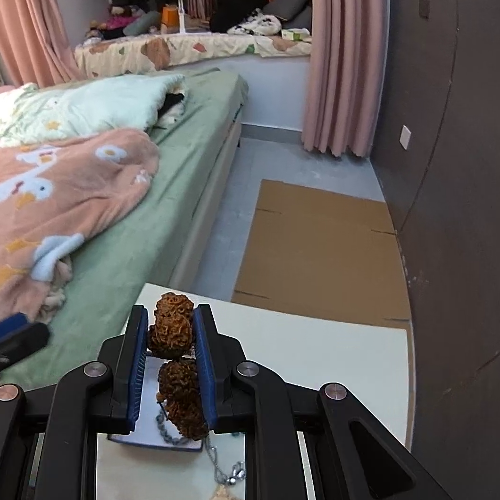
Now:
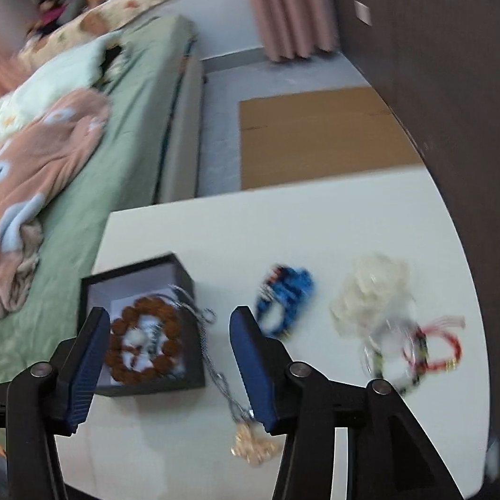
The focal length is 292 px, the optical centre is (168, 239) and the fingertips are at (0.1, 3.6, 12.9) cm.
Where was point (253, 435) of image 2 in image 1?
[228, 494]
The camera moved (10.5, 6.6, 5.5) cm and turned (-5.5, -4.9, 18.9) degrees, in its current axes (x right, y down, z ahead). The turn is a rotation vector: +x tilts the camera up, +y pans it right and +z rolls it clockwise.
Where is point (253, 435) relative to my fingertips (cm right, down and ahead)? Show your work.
Match in image 1: (228, 494)
Lens distortion: too large to triangulate
Depth by eye ≈ 19.5 cm
Right of the camera ≈ 7.1 cm
Down from the camera ≈ 16.3 cm
Offset = (right, down, depth) − fingertips = (7.1, 16.3, 19.5) − (0.1, 3.6, 12.9) = (7.0, 12.7, 6.6) cm
Is that point where the fingertips would close? no
